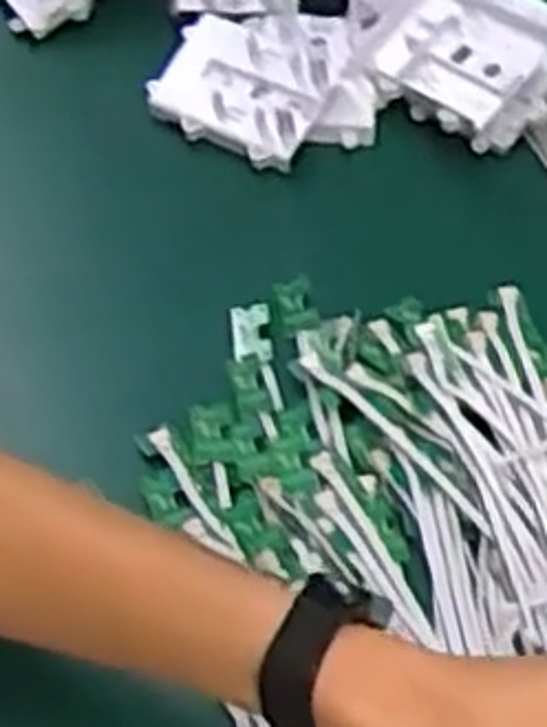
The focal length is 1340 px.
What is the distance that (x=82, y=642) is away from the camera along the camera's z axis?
0.411m

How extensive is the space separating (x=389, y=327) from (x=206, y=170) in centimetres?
13.3

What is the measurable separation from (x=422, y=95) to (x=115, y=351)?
0.669 feet

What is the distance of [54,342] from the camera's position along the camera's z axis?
59.4 cm

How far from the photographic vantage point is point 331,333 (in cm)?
59.3

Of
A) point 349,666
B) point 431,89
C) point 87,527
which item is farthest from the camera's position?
point 431,89

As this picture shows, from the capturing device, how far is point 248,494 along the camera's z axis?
1.767 feet

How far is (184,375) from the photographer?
0.573 meters

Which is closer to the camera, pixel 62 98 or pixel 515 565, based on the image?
pixel 515 565

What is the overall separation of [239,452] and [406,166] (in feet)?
0.632

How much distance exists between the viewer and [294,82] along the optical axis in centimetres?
66.3

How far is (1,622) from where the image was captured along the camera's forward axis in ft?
1.385

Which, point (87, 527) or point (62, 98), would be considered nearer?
point (87, 527)

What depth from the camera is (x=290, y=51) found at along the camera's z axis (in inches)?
26.59

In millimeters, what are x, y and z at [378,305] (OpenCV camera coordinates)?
(46, -25, 600)

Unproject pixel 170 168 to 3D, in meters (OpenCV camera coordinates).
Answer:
(-0.050, -0.094, 0.663)

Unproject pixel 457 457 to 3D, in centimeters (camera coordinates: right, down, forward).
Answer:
(7.6, 3.9, 55.4)

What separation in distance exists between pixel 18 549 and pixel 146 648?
0.167 ft

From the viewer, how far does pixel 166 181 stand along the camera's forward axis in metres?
0.658

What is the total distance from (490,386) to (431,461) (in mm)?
45

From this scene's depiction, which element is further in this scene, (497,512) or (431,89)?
(431,89)

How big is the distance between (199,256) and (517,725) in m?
0.326

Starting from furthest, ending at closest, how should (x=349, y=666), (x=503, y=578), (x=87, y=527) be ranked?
(x=503, y=578) > (x=87, y=527) > (x=349, y=666)
